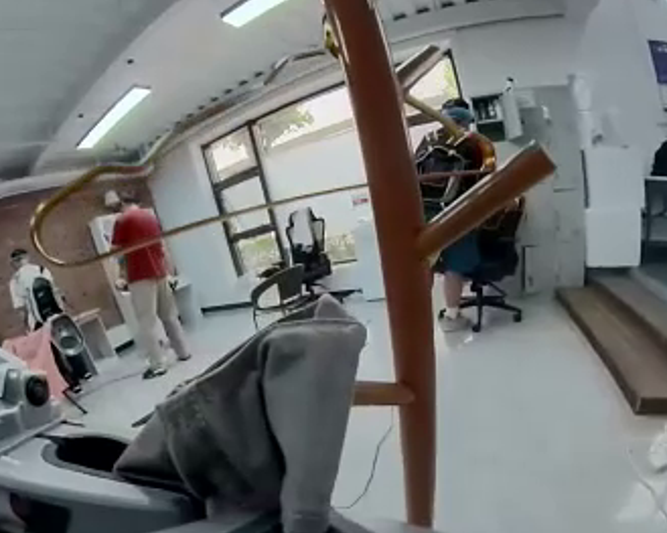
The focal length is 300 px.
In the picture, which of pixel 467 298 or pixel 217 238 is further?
pixel 217 238

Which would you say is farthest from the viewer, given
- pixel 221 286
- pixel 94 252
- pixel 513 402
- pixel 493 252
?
pixel 221 286

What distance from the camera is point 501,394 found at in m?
1.380

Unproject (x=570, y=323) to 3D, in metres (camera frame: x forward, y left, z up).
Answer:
(2.006, -1.788, -0.318)

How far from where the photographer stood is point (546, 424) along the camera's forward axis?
109.3 cm

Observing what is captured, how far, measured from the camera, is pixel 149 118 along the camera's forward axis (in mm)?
3763

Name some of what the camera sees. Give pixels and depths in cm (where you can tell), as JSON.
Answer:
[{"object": "peg", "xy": [489, 199], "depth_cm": 17.4}, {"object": "low wooden platform", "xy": [653, 349]}, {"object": "pole", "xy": [382, 207], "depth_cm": 20.0}, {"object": "cap", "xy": [264, 402]}]

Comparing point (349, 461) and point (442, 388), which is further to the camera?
point (442, 388)

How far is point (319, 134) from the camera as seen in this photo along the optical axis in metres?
3.990

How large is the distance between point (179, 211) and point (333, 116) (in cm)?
280.5

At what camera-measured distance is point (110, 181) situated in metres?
4.248

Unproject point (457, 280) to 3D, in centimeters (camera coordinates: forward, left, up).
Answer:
(226.4, -92.4, -7.8)

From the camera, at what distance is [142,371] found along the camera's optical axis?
2.718 m

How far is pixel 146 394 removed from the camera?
7.077 ft

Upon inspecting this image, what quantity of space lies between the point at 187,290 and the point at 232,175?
189.2cm

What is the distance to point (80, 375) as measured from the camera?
106.01 inches

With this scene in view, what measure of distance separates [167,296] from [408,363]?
3144mm

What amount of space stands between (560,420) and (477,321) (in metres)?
1.167
